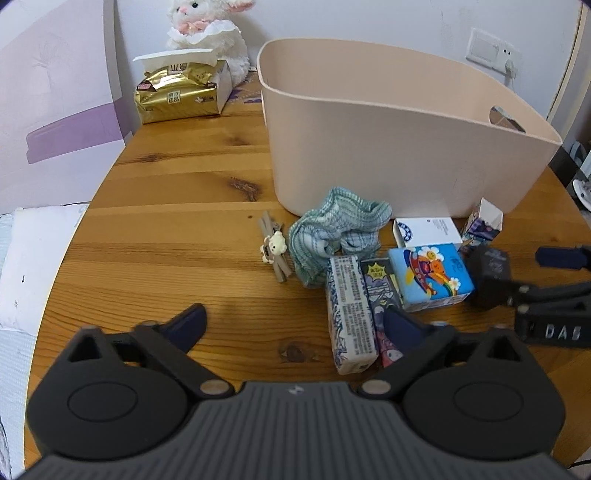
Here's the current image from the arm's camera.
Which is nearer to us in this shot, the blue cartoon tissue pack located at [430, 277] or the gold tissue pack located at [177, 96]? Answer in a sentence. The blue cartoon tissue pack is closer to the camera.
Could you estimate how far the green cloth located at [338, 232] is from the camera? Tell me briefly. Close to 6.4 in.
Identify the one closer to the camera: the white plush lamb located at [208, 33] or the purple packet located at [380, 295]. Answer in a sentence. The purple packet is closer to the camera.
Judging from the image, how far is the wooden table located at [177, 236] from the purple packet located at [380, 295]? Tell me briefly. Roughly 6.9 in.
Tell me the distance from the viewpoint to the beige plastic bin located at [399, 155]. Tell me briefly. 6.7 in.
